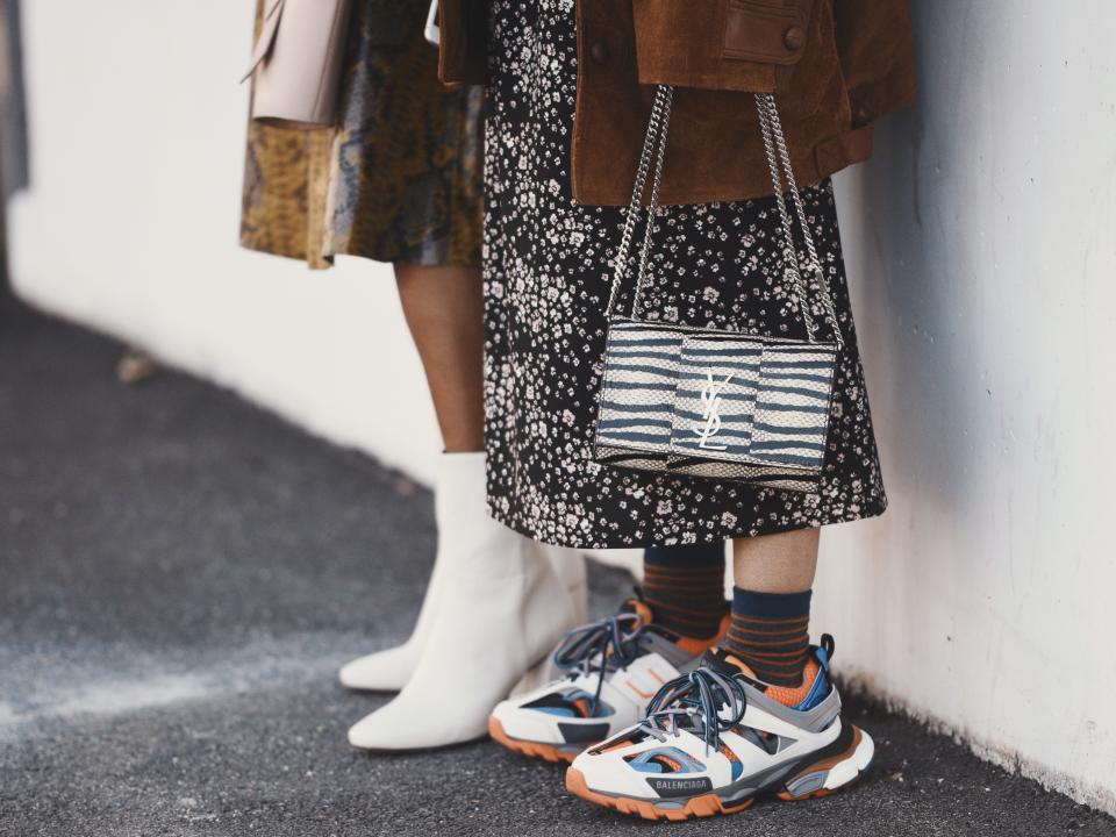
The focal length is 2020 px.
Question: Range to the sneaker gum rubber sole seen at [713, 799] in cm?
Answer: 176

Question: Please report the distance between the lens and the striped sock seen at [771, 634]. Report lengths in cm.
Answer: 179

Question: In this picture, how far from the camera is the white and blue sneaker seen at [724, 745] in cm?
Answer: 176

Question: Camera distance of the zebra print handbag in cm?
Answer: 169

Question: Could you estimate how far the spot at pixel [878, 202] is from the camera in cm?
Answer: 195

